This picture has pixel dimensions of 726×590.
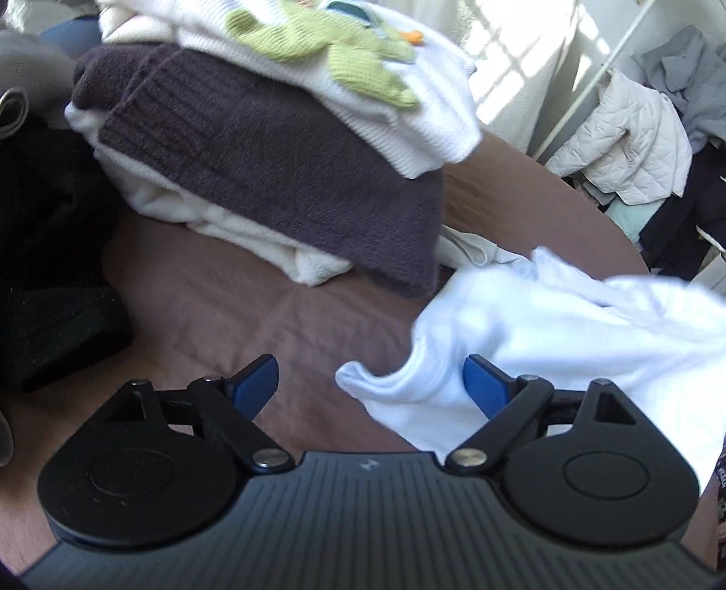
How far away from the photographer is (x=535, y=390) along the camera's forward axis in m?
0.092

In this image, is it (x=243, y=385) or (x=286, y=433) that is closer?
(x=243, y=385)

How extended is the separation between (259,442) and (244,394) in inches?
1.81

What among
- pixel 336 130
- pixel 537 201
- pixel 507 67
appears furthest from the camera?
pixel 507 67

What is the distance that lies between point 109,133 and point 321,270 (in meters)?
0.165

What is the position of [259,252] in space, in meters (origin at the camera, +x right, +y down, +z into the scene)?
(-0.075, -0.032, 0.229)

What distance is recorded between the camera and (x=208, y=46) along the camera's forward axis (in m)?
0.123

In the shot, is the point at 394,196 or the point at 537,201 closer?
the point at 394,196

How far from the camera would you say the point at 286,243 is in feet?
0.715

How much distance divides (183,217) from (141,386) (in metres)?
0.161

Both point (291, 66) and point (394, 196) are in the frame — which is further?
point (394, 196)

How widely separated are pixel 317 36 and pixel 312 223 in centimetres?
10.7

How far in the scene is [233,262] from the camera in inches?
8.81

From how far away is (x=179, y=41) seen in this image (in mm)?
121

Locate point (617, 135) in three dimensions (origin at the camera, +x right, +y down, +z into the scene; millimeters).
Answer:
(875, -565, 830)

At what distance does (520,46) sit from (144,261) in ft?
3.356

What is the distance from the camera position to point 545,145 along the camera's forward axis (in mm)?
1060

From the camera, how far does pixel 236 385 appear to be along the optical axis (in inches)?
4.26

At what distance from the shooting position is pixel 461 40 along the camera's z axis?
0.661 metres

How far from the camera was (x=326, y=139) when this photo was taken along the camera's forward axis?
0.172 metres

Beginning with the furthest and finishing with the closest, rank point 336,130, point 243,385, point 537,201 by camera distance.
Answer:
point 537,201, point 336,130, point 243,385

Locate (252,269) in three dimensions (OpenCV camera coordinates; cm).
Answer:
(-8.0, -2.0, 22.7)

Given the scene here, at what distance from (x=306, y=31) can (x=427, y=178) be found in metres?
0.118
